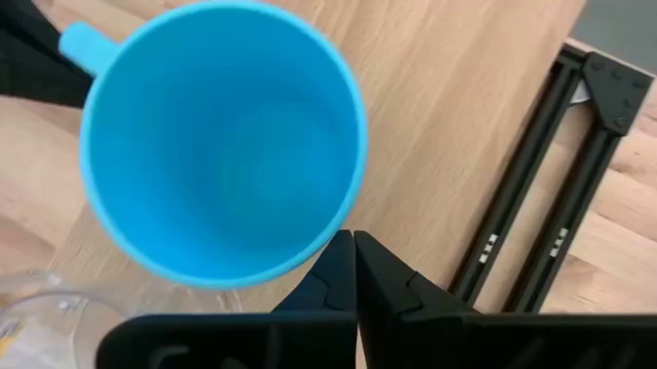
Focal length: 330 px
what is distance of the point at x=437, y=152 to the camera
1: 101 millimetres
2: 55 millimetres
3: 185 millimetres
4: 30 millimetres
3
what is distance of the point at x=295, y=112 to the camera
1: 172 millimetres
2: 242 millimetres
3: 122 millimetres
1
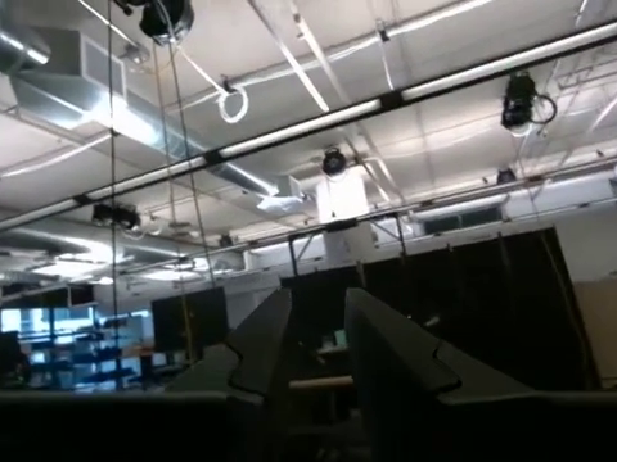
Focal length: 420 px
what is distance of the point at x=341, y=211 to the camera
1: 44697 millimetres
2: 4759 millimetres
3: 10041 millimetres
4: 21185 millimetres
2
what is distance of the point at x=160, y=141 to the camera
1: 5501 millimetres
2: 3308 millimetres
2
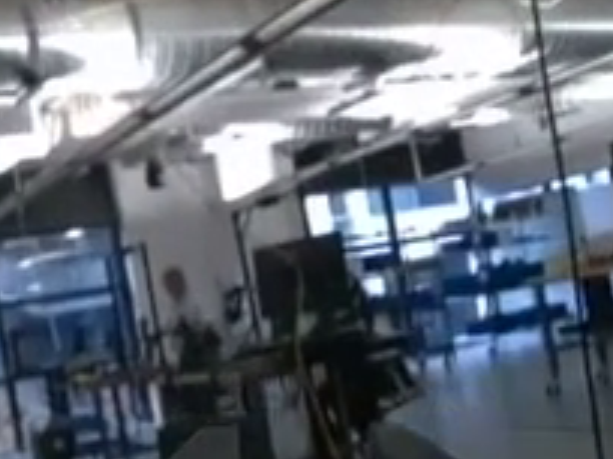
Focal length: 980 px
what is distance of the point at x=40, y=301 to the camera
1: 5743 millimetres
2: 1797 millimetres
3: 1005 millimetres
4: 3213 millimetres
1
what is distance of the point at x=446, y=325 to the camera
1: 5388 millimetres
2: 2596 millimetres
1
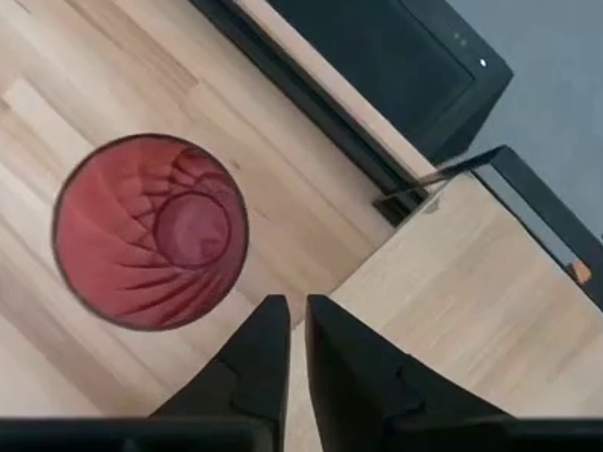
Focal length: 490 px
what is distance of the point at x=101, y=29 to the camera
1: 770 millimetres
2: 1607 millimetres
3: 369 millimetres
3
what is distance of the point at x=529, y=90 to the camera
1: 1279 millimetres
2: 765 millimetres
1
